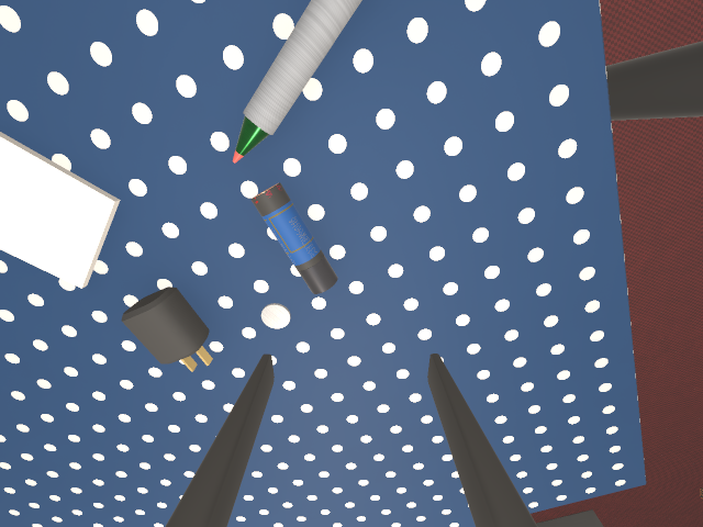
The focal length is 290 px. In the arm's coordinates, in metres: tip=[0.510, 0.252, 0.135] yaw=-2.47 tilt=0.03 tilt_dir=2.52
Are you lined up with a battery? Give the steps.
Battery: pixel (296, 238)
Spot straight below the gripper: (349, 279)
Offset right in the picture ≈ -0.029 m
Offset up in the picture ≈ 0.034 m
Picture right, in the arm's axes = (cos(yaw), sin(yaw)) = (cos(-2.47), sin(-2.47)) = (-0.783, -0.622)
Picture up, in the arm's axes = (-sin(yaw), cos(yaw)) = (0.622, -0.783)
Move = offset right · picture right + offset up · picture up = -0.029 · (-0.783, -0.622) + 0.034 · (0.622, -0.783) = (0.044, -0.009) m
New position = tip + move = (0.510, 0.252) + (0.044, -0.009) = (0.554, 0.243) m
Length of the move = √(0.044² + (-0.009)²) = 0.045 m
Lined up (within 0.02 m)? 0.045 ≥ 0.02, so no
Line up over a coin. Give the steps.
Coin: pixel (276, 315)
Spot straight below the gripper: (349, 279)
Offset right in the picture ≈ -0.050 m
Offset up in the picture ≈ -0.026 m
Picture right, in the arm's axes = (cos(yaw), sin(yaw)) = (cos(-2.47), sin(-2.47)) = (-0.783, -0.622)
Picture up, in the arm's axes = (-sin(yaw), cos(yaw)) = (0.622, -0.783)
Move = offset right · picture right + offset up · picture up = -0.050 · (-0.783, -0.622) + (-0.026) · (0.622, -0.783) = (0.023, 0.051) m
New position = tip + move = (0.510, 0.252) + (0.023, 0.051) = (0.533, 0.303) m
Length of the move = √(0.023² + 0.051²) = 0.056 m
Lined up before the move (within 0.02 m)? 0.056 ≥ 0.02, so no
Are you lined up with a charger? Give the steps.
Charger: pixel (168, 327)
Spot straight below the gripper: (349, 279)
Offset right in the picture ≈ -0.108 m
Offset up in the picture ≈ -0.018 m
Picture right, in the arm's axes = (cos(yaw), sin(yaw)) = (cos(-2.47), sin(-2.47)) = (-0.783, -0.622)
Picture up, in the arm's axes = (-sin(yaw), cos(yaw)) = (0.622, -0.783)
Move = offset right · picture right + offset up · picture up = -0.108 · (-0.783, -0.622) + (-0.018) · (0.622, -0.783) = (0.073, 0.081) m
New position = tip + move = (0.510, 0.252) + (0.073, 0.081) = (0.583, 0.333) m
Length of the move = √(0.073² + 0.081²) = 0.109 m
Lined up (within 0.02 m)? 0.109 ≥ 0.02, so no
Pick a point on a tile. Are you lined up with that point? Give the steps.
Tile: pixel (51, 214)
Spot straight below the gripper: (349, 279)
Offset right in the picture ≈ -0.170 m
Offset up in the picture ≈ 0.045 m
Picture right, in the arm's axes = (cos(yaw), sin(yaw)) = (cos(-2.47), sin(-2.47)) = (-0.783, -0.622)
Picture up, in the arm's axes = (-sin(yaw), cos(yaw)) = (0.622, -0.783)
Move = offset right · picture right + offset up · picture up = -0.170 · (-0.783, -0.622) + 0.045 · (0.622, -0.783) = (0.161, 0.071) m
New position = tip + move = (0.510, 0.252) + (0.161, 0.071) = (0.671, 0.323) m
Length of the move = √(0.161² + 0.071²) = 0.176 m
Lined up (within 0.02 m)? 0.176 ≥ 0.02, so no
